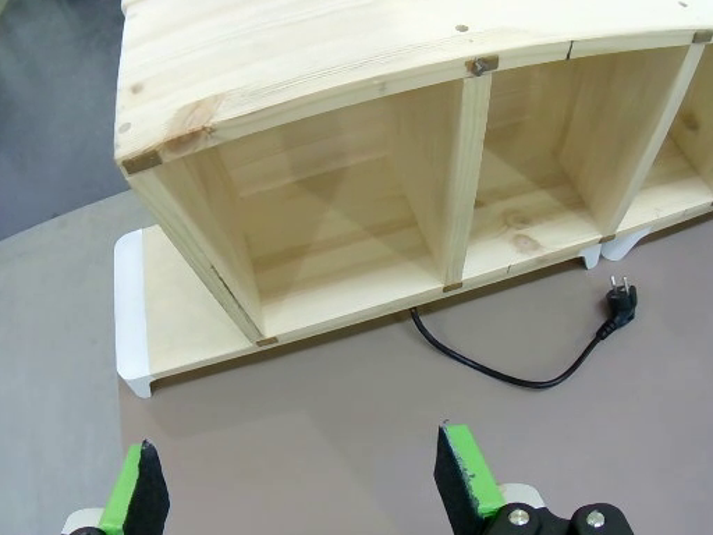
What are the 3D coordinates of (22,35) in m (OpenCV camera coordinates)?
(-1.979, -1.459, 2.364)

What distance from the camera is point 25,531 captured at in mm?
1037

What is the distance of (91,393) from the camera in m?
1.242

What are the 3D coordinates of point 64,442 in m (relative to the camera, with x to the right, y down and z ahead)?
(-0.801, 0.476, 1.171)

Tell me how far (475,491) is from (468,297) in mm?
448

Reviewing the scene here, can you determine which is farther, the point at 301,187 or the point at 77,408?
the point at 77,408

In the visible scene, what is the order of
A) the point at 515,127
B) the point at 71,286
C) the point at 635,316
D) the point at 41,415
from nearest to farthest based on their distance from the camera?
1. the point at 635,316
2. the point at 515,127
3. the point at 41,415
4. the point at 71,286

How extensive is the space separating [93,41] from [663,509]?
2.761 meters

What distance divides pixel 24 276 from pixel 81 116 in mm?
759

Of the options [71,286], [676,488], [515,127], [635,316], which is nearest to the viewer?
[676,488]

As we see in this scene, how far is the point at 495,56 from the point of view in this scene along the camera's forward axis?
25.7 cm

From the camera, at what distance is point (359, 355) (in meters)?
0.518

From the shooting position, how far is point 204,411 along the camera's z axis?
49.7cm

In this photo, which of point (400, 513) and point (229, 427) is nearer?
point (400, 513)

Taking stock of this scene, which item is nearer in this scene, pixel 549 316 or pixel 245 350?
pixel 245 350

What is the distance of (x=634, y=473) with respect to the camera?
1.414ft

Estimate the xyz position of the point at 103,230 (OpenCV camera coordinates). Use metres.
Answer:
(-0.824, -0.131, 1.512)

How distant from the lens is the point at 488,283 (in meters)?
0.497

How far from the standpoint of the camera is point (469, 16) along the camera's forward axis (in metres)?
0.270

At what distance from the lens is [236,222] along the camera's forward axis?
1.625 ft

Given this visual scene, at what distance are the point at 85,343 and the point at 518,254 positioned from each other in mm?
1285

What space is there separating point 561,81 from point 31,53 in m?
2.832

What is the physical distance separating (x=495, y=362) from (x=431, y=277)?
0.113 metres
